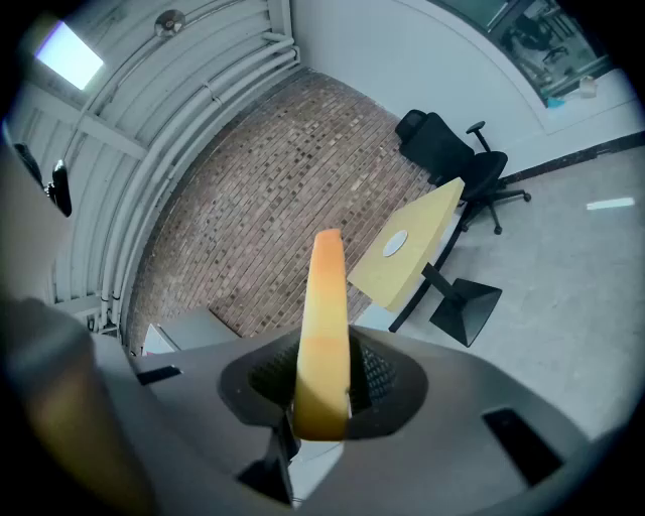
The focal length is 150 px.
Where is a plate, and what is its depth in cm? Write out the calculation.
Position in the image: (397, 241)
Endpoints: (383, 255), (406, 231)
Size in the image = sqrt((406 - 383)^2 + (255 - 231)^2) = 33 px
Real size: about 16.3 cm
Depth = focal length * real size / size in the image = 150 * 16.3 / 33 = 74.1 cm
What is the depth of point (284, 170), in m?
1.246
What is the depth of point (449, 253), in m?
1.317
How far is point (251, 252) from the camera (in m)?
1.256
